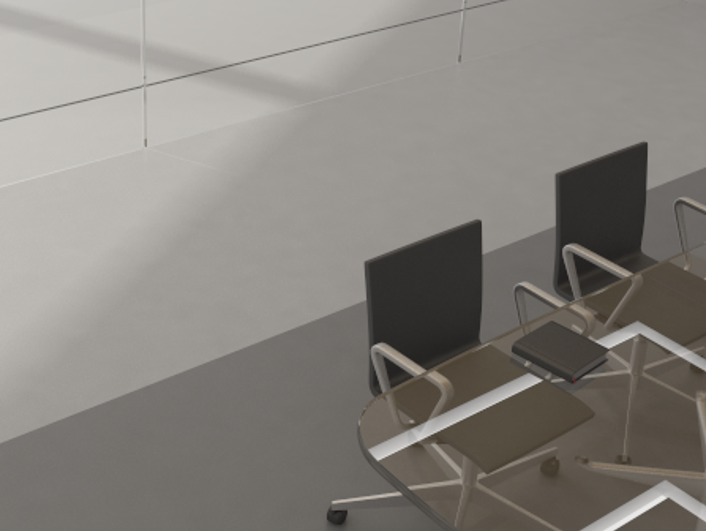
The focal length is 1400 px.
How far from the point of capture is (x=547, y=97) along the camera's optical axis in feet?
22.3

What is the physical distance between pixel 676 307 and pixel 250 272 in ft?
6.31

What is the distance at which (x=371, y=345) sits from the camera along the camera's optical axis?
12.3ft

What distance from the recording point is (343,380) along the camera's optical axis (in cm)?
459

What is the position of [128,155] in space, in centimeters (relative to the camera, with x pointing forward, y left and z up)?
(597, 95, 47)

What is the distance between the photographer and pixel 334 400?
4.49m

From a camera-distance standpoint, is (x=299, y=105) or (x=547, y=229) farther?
(x=299, y=105)

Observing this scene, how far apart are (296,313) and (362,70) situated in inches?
82.2

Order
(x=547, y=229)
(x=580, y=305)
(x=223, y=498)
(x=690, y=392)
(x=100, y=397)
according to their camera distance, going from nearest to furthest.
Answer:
(x=690, y=392), (x=580, y=305), (x=223, y=498), (x=100, y=397), (x=547, y=229)

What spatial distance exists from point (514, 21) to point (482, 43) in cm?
23

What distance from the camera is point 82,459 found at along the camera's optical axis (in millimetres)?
4160

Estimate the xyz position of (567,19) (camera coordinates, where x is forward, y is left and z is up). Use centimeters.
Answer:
(755, -117, 133)

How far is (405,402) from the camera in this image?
325 cm

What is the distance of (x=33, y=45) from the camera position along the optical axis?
17.9 ft

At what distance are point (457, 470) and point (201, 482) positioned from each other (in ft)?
4.12

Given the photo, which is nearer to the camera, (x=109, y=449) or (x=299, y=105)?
(x=109, y=449)

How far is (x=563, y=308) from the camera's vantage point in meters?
3.66

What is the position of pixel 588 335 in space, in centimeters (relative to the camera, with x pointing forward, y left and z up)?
(355, -60, -18)

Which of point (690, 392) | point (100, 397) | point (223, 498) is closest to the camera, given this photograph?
point (690, 392)

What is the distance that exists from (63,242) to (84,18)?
0.94 m

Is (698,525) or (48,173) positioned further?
(48,173)

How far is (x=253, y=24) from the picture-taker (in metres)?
6.14

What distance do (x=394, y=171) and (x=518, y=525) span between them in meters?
3.23
